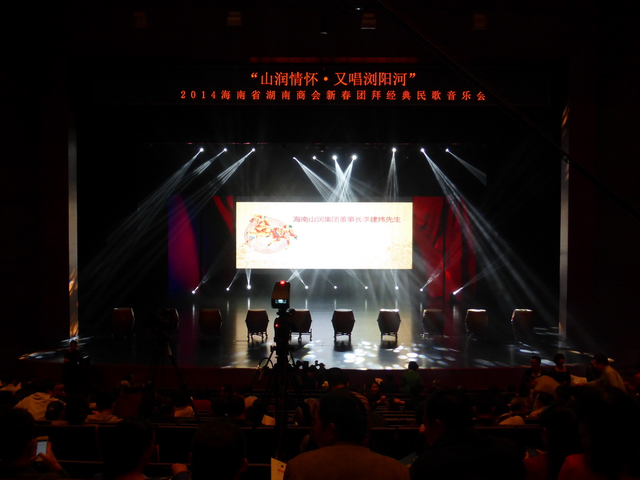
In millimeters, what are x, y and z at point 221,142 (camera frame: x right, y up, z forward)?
(-1610, 1590, 8250)

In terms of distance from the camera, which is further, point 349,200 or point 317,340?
point 349,200

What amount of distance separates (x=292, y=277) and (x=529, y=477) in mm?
12361

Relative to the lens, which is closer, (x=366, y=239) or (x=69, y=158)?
(x=69, y=158)

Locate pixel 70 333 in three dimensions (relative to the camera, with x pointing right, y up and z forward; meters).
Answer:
(-3.91, -1.47, 7.91)

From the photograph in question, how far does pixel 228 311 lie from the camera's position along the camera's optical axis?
11.8 metres

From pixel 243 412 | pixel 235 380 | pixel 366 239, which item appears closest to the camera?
pixel 243 412

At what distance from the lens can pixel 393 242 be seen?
40.3ft

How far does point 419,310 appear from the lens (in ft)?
39.7

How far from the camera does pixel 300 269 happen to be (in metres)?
14.0

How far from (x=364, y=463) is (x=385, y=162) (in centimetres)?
1255

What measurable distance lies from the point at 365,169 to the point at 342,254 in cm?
271

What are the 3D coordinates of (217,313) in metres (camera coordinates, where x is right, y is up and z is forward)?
(-1.79, -1.28, 8.76)

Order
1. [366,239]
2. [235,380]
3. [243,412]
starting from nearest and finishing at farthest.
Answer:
[243,412], [235,380], [366,239]

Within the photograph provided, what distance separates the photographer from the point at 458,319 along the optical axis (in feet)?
36.3

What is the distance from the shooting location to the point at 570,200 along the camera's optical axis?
760cm

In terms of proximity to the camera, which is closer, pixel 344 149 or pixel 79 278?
pixel 79 278

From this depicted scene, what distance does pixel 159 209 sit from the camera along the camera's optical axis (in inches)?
512

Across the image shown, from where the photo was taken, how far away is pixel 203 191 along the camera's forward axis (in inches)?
541

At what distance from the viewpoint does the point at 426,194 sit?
1359 cm

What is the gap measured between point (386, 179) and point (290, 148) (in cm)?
301

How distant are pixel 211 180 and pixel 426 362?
8559 mm

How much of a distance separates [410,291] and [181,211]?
657 centimetres
